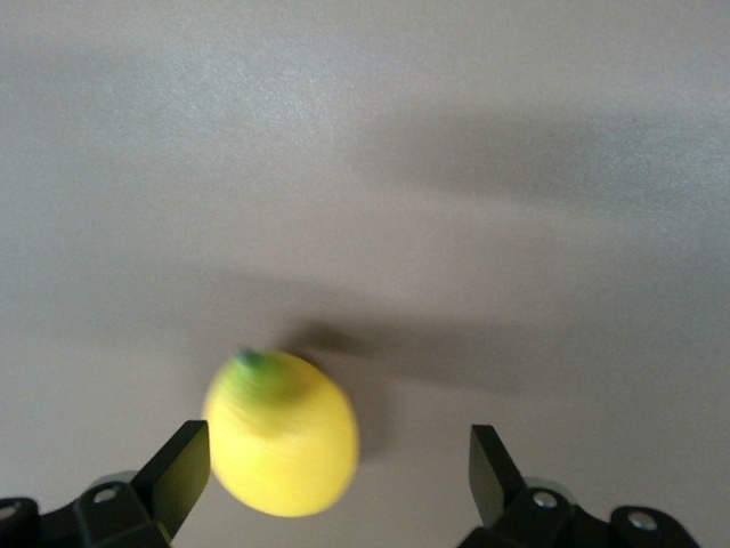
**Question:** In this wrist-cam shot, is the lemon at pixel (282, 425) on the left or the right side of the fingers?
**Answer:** left

